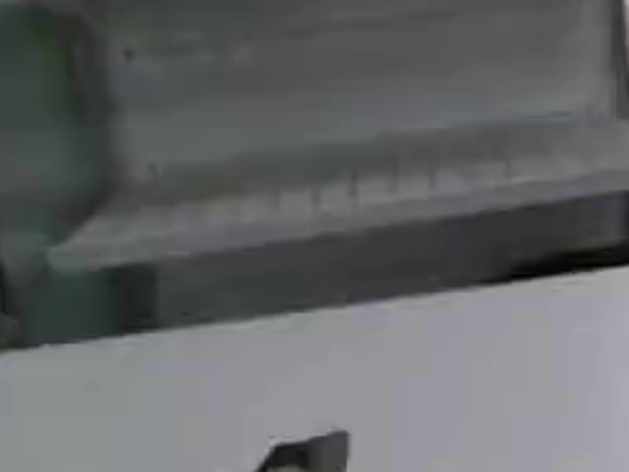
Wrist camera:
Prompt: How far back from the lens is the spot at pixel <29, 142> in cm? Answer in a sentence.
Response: Seen from the camera, the spot at pixel <29, 142> lies at a depth of 126 centimetres.

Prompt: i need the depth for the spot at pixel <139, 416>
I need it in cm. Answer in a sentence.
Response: As far as I can tell, the spot at pixel <139, 416> is 57 centimetres from the camera.

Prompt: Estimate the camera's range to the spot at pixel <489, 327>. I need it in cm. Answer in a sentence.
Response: Relative to the camera, the spot at pixel <489, 327> sits at a depth of 59 centimetres.

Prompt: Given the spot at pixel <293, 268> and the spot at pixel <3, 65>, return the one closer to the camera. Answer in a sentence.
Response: In the comparison between the spot at pixel <293, 268> and the spot at pixel <3, 65>, the closer to the camera is the spot at pixel <3, 65>.

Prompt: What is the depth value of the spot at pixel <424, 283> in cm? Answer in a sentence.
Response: The spot at pixel <424, 283> is at a depth of 153 centimetres.

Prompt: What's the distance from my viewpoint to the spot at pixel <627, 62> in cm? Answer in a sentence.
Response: The distance from the camera to the spot at pixel <627, 62> is 142 centimetres.

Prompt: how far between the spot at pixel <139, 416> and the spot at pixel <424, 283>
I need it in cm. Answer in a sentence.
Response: The 3D distance between the spot at pixel <139, 416> and the spot at pixel <424, 283> comes to 101 centimetres.

